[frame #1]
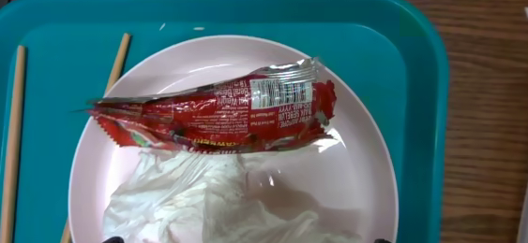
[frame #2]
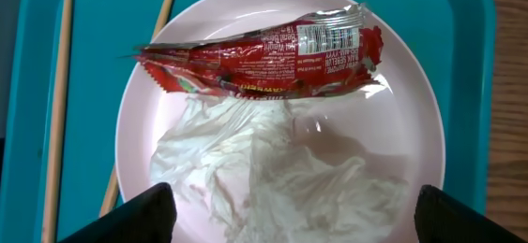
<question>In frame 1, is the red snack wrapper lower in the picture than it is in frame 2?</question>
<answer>yes</answer>
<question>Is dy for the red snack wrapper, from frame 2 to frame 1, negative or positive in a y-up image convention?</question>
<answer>negative</answer>
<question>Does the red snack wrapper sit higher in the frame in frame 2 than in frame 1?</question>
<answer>yes</answer>
